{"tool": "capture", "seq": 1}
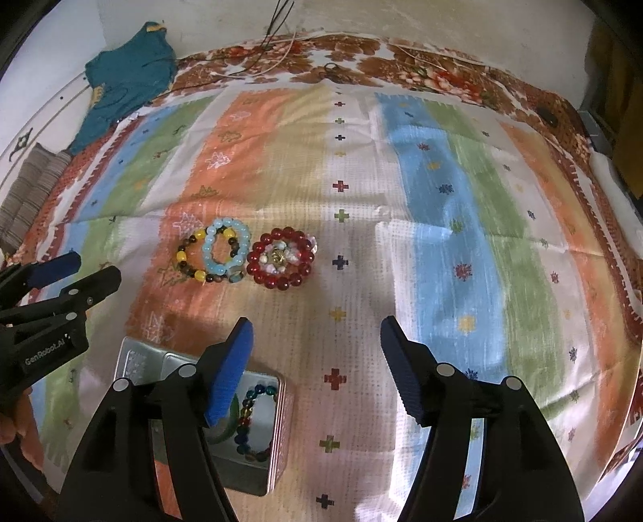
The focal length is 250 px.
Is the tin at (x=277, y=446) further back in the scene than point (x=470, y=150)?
no
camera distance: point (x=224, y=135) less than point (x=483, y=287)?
no
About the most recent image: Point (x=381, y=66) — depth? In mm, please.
519mm
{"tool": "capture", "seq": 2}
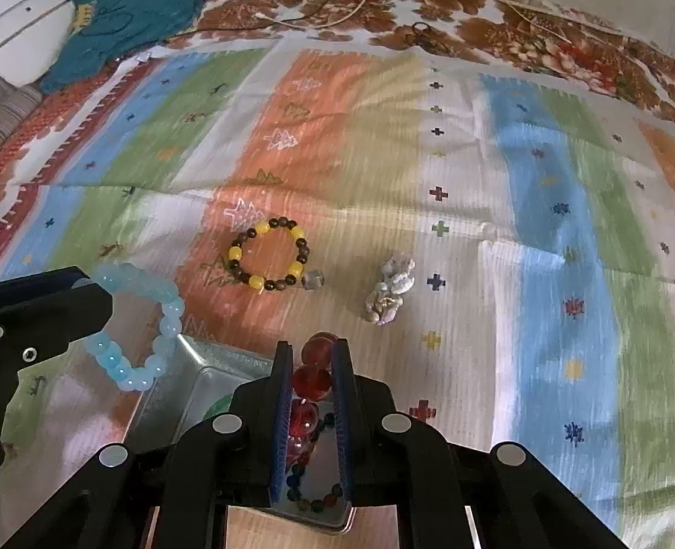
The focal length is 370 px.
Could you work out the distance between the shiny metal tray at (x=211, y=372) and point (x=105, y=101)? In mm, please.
576mm
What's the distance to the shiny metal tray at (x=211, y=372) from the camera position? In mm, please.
258mm
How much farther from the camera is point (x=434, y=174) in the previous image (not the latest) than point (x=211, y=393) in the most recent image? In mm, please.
60mm
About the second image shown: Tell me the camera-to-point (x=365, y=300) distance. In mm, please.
310mm
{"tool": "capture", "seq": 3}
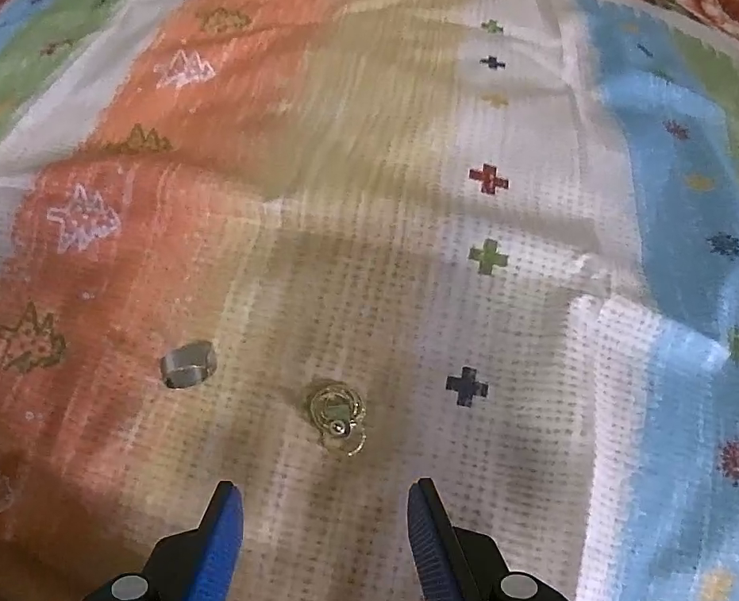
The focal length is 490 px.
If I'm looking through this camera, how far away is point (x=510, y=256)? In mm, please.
203mm
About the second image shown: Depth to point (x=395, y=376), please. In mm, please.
272mm
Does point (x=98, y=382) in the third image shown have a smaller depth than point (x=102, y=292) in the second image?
no
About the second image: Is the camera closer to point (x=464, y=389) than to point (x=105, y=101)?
yes
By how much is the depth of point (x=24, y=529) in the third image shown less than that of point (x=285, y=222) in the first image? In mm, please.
134mm
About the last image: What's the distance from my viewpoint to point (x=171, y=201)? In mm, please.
214mm
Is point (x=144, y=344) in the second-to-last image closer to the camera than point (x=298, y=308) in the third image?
no
